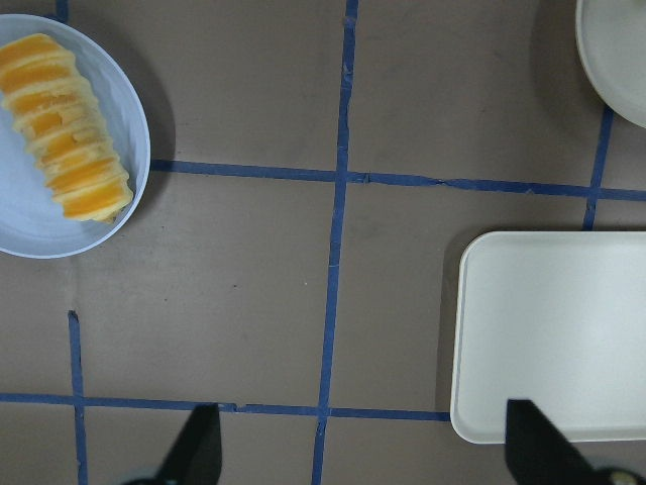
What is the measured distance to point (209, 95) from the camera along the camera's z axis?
408 millimetres

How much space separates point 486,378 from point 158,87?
41.5cm

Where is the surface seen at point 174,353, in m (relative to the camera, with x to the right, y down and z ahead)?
(-0.148, 0.107, 0.461)

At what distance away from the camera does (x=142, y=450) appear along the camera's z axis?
0.482 m

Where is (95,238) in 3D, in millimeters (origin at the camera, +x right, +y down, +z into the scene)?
(-204, -5, 418)

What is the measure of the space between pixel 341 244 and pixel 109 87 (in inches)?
9.58

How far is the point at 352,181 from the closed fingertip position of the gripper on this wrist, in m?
0.292

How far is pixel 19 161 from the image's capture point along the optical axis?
41.9 centimetres

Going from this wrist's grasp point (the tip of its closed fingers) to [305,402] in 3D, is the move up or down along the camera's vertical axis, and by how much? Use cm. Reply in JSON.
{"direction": "down", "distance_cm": 10.3}

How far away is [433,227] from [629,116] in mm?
191

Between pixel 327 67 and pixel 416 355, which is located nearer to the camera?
pixel 327 67

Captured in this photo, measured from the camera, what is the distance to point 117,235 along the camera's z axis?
0.435 m

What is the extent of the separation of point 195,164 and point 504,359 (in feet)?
1.159

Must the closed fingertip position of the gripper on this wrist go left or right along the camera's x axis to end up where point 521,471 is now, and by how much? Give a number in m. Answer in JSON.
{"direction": "right", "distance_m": 0.045}

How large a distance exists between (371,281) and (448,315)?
0.084m

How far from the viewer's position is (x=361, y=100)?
0.412 metres

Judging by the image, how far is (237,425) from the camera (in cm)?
48.0

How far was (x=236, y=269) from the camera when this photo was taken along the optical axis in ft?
1.456

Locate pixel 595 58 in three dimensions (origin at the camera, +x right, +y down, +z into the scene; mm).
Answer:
(231, -159, 398)

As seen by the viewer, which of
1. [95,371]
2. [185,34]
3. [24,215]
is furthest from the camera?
[95,371]

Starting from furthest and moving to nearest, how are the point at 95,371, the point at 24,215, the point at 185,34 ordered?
1. the point at 95,371
2. the point at 24,215
3. the point at 185,34

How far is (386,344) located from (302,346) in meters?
0.083

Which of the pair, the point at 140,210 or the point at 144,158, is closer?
the point at 144,158

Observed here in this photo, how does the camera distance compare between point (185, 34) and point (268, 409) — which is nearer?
point (185, 34)

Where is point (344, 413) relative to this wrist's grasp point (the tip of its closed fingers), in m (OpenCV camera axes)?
(0.009, 0.116, 0.321)

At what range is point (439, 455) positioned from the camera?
495 millimetres

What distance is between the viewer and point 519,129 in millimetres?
421
